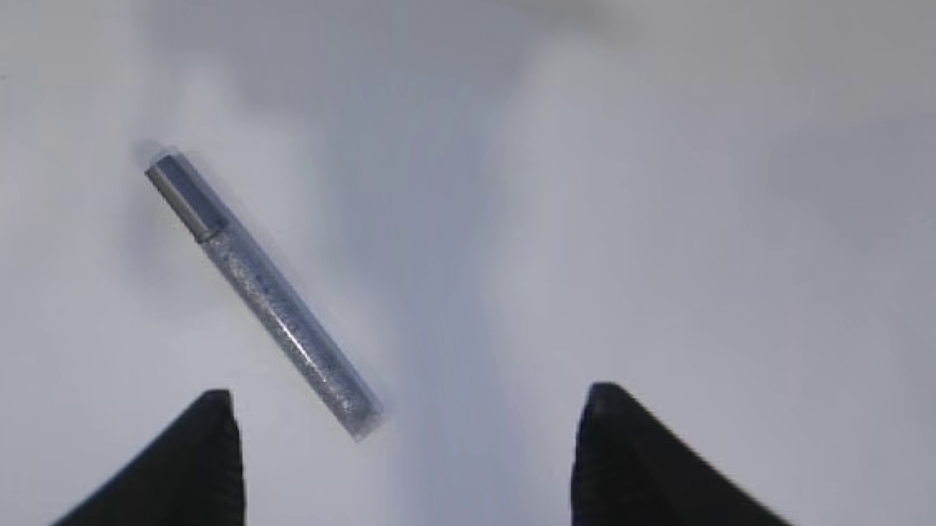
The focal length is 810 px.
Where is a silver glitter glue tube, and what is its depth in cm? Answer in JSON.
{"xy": [234, 253], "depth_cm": 29.9}
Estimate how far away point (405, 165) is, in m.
0.313
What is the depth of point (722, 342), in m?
0.342
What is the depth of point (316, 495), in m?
0.325
